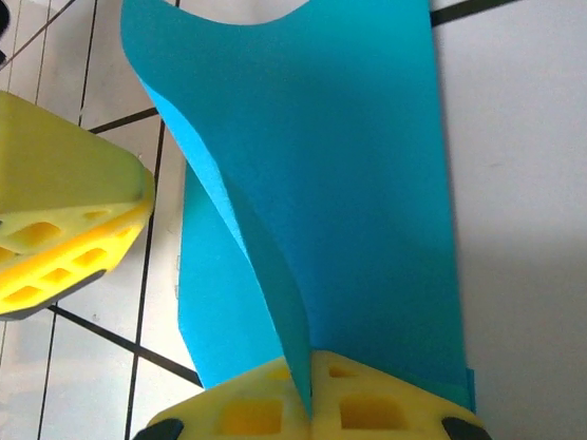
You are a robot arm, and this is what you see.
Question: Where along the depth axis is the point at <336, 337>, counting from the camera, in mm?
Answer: 94 millimeters

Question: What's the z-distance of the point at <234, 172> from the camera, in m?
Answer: 0.105 meters

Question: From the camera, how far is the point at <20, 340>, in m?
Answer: 0.277 meters

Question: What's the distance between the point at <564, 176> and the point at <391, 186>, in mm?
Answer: 32 millimeters

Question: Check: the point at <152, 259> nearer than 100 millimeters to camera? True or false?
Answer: false

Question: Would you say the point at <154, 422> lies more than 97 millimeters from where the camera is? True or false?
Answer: false

